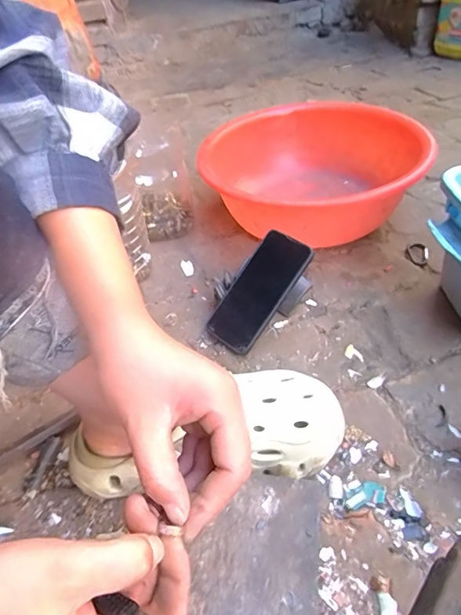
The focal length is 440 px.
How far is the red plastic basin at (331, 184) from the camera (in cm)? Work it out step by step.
Edges: (195, 159), (436, 159)
Physical size ~ 40.0 cm
Size in pixels = 436 - 195 = 241 px
Distance from the camera = focal length * physical size / size in pixels = 440 * 40.0 / 241 = 73.0 cm
